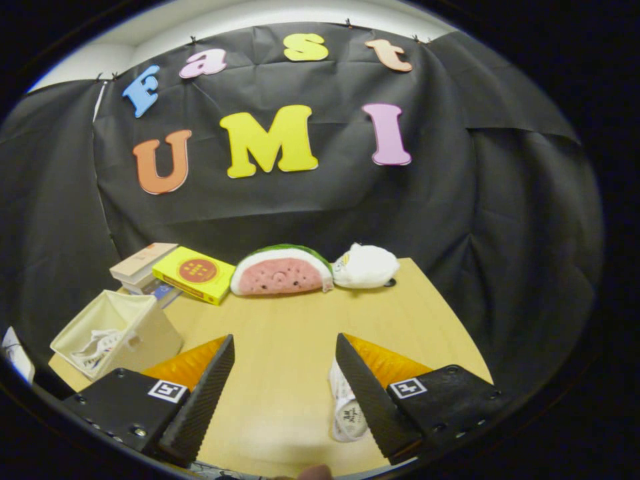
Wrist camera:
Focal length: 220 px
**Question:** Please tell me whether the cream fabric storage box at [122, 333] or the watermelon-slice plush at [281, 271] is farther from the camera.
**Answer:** The watermelon-slice plush.

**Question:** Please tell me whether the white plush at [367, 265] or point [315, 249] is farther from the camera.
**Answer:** Point [315, 249].

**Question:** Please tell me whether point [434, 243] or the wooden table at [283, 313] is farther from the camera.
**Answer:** Point [434, 243].

